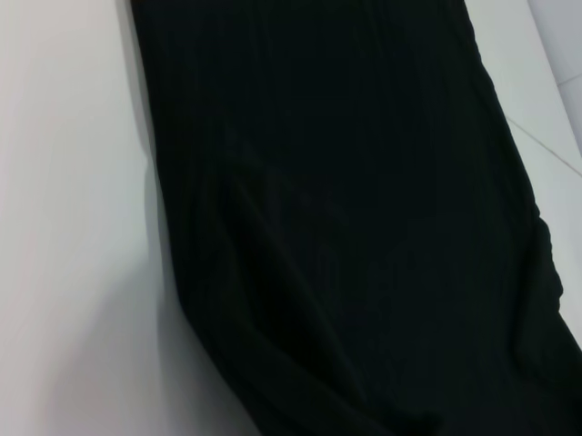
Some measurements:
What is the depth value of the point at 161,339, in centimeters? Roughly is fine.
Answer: 21 cm
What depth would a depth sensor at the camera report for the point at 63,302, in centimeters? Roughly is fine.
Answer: 19 cm
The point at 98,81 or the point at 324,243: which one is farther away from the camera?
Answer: The point at 324,243
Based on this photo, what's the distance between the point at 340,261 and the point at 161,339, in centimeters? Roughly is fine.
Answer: 13 cm
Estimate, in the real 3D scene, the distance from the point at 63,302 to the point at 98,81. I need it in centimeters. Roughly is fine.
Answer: 9 cm
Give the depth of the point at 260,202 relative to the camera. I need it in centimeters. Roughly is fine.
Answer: 27 cm
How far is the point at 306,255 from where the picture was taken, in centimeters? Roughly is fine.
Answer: 29 cm
